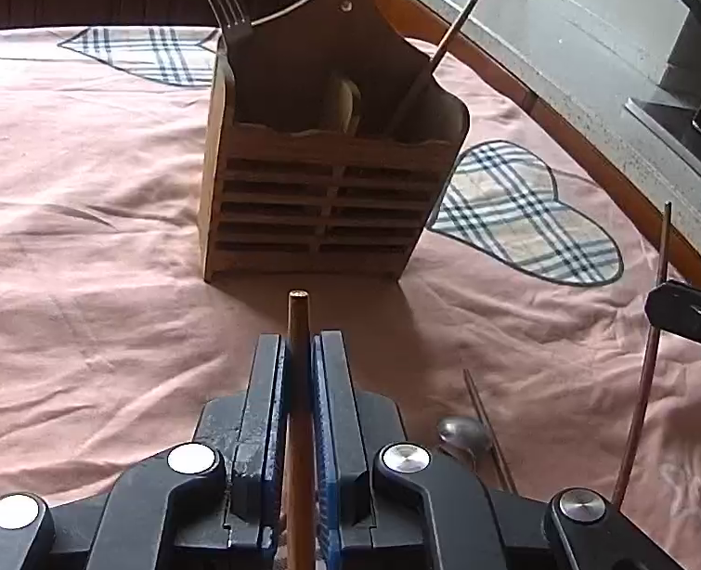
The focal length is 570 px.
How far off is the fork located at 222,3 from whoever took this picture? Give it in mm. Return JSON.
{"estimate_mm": 292}
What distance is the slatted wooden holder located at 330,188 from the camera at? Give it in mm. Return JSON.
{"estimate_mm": 335}
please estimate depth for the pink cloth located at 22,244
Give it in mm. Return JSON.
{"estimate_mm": 327}
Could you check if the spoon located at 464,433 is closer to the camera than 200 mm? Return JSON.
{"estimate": false}
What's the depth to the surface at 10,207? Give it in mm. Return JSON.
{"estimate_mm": 346}
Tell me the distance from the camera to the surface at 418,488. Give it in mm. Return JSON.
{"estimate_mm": 76}
